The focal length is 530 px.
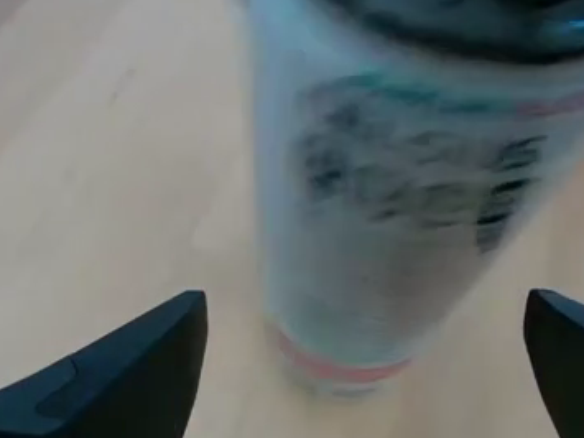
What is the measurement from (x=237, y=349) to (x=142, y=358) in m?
0.12

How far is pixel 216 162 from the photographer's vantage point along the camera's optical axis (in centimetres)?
23.3

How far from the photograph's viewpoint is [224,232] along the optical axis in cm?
21.6

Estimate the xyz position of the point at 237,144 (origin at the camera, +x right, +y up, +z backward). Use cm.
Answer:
(-2.4, 3.3, -23.8)

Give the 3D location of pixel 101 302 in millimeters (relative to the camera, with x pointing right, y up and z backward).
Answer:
(-70, -31, -199)

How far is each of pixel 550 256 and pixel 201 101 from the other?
16.8cm

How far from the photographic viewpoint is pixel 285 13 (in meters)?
0.07

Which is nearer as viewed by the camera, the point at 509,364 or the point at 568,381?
the point at 568,381

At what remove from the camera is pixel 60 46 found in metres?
0.26

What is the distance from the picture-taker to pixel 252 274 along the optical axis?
0.21 metres

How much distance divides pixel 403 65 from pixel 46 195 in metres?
0.19

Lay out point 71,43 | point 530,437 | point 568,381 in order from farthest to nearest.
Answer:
point 71,43, point 530,437, point 568,381

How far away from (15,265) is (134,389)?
0.15 metres

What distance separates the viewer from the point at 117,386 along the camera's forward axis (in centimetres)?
7.0

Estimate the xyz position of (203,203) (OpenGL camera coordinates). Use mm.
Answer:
(-36, 7, -222)

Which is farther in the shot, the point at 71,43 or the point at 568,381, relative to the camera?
the point at 71,43

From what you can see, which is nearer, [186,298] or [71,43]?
[186,298]

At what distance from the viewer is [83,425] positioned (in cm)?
6.2

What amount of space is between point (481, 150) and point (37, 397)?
6.4cm

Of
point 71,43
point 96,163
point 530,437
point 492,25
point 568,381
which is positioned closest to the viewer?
point 492,25

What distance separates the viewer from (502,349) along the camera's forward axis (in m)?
0.20

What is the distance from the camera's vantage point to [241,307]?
0.657 feet
